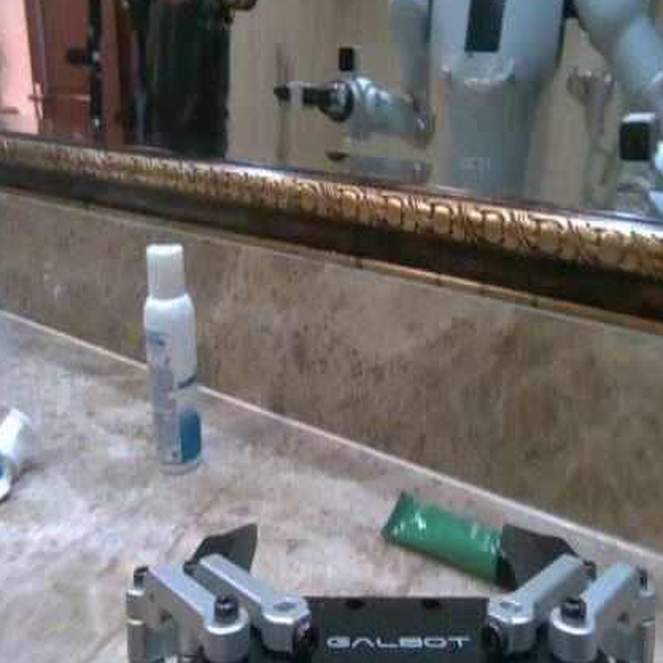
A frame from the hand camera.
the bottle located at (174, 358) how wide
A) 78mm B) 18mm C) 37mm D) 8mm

C

